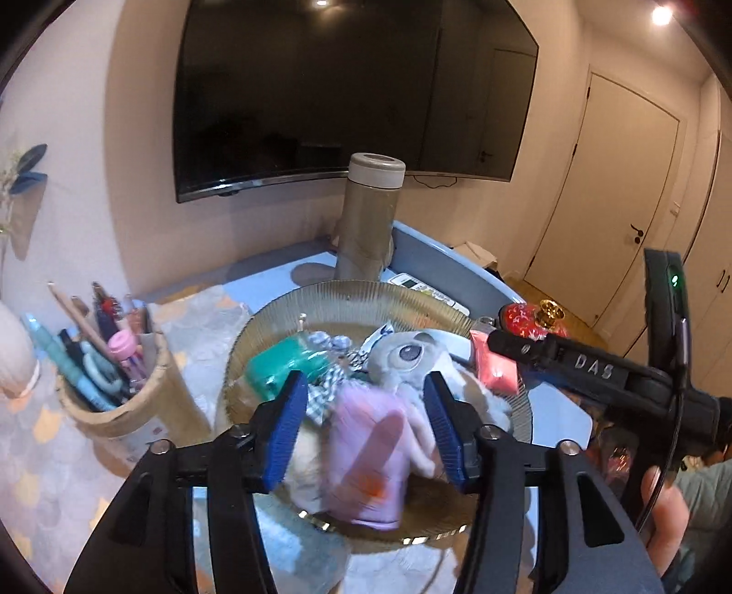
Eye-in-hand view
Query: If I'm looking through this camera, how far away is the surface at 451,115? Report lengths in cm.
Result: The distance from the camera to the surface at 451,115 is 44.9 cm.
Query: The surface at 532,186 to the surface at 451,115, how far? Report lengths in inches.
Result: The distance of the surface at 532,186 from the surface at 451,115 is about 48.5 in.
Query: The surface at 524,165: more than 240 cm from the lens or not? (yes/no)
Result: No
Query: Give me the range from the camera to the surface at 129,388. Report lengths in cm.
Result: The camera is separated from the surface at 129,388 by 12.1 cm.
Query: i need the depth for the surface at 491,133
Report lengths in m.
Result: The depth of the surface at 491,133 is 0.578 m.
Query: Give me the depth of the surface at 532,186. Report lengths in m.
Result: The camera is separated from the surface at 532,186 by 1.322 m.
